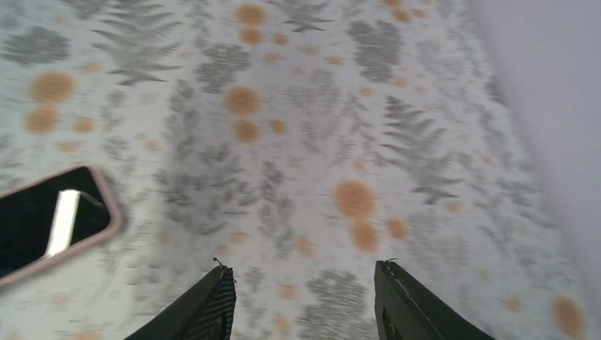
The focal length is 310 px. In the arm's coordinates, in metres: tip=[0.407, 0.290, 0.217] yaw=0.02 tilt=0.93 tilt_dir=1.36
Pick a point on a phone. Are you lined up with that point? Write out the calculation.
Phone: at (43, 220)
Going straight down, the gripper lands at: (246, 306)
Offset right in the image ≈ -0.177 m
Offset up in the image ≈ 0.064 m
Image right, in the arm's axes = (cos(yaw), sin(yaw)) = (cos(0.02), sin(0.02)) = (1.000, 0.020)
Image up, in the arm's axes = (-sin(yaw), cos(yaw)) = (-0.020, 1.000)
Move = offset right * image right + offset up * image up = -0.177 * (1.000, 0.020) + 0.064 * (-0.020, 1.000) = (-0.178, 0.060) m
New position = tip + move = (0.407, 0.290) + (-0.178, 0.060) = (0.229, 0.350) m
Distance to move = sqrt((-0.178)^2 + 0.060^2) = 0.188 m
Lined up (within 0.02 m)? 0.188 >= 0.02, so no
